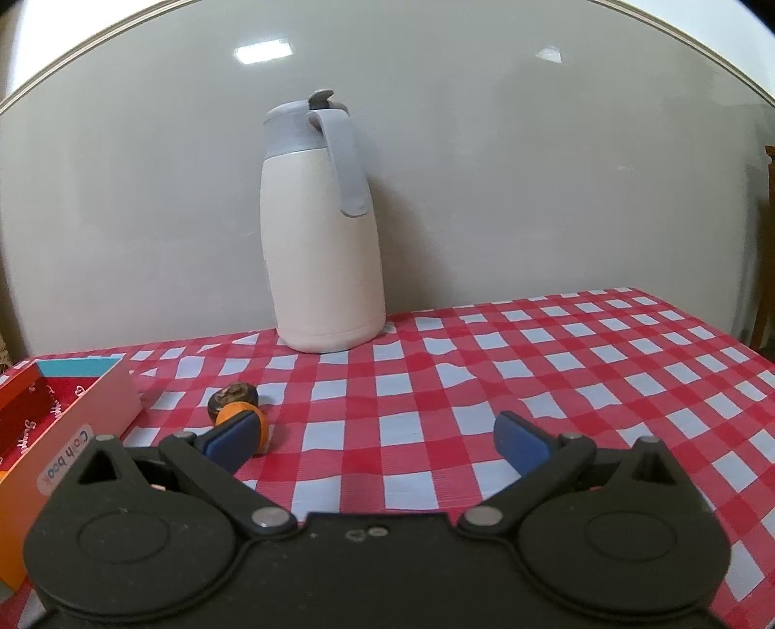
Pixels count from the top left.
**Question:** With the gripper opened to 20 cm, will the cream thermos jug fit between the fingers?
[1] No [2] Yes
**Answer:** 2

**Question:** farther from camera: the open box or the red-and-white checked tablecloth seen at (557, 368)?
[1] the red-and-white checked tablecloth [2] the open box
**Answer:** 1

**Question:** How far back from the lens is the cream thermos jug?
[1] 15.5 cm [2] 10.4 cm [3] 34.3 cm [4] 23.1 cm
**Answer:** 3

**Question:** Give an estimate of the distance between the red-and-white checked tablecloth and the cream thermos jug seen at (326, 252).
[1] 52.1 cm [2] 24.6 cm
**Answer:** 2

